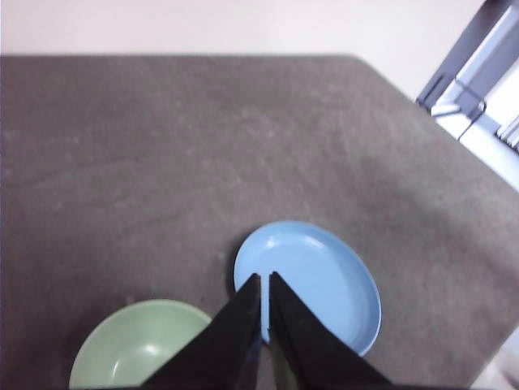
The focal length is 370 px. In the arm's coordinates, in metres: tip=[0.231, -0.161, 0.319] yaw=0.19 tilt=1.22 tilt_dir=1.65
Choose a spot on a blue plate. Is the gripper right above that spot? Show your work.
Blue plate: at (321, 268)
Spot straight below the gripper: below the image
Error right in the image ≈ 0.167 m
Error up in the image ≈ 0.251 m
Image right, in the arm's axes = (cos(yaw), sin(yaw)) = (cos(0.19), sin(0.19)) = (0.982, 0.189)
Image up, in the arm's axes = (-sin(yaw), cos(yaw)) = (-0.189, 0.982)
Move = error right × image right + error up × image up = 0.167 × (0.982, 0.189) + 0.251 × (-0.189, 0.982) = (0.117, 0.278) m
Target = tip + move = (0.231, -0.161) + (0.117, 0.278) = (0.348, 0.117) m
Length of the move = √(0.117² + 0.278²) = 0.302 m
Lined up (within 0.02 m)? 0.302 ≥ 0.02, so no
